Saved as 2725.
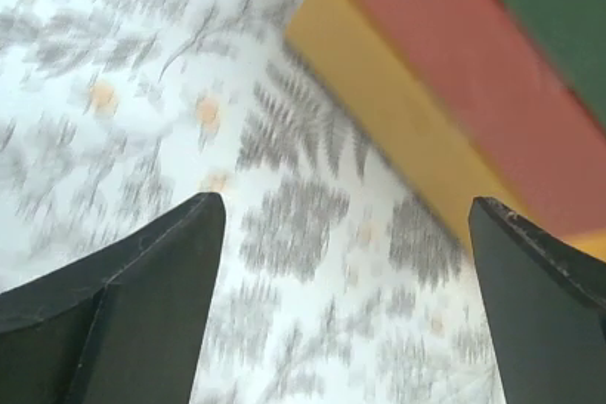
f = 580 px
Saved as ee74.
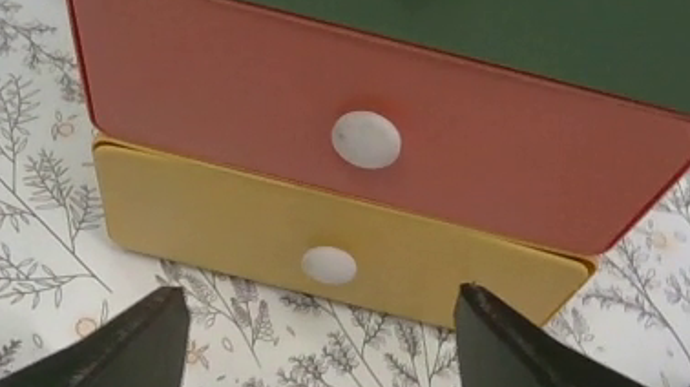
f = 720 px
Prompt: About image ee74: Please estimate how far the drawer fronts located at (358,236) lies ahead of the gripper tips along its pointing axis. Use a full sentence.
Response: The drawer fronts located at (358,236) lie ahead of the gripper tips, along the gripper axis, by 8.3 cm.

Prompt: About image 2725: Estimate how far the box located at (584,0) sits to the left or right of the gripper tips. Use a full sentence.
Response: For the fingers to line up with the box located at (584,0), the hand should shift 9.3 cm to the right.

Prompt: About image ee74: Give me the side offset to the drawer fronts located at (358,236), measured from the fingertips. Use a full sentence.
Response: To line the gripper up with the drawer fronts located at (358,236), it needs to move 1.3 cm to the right.

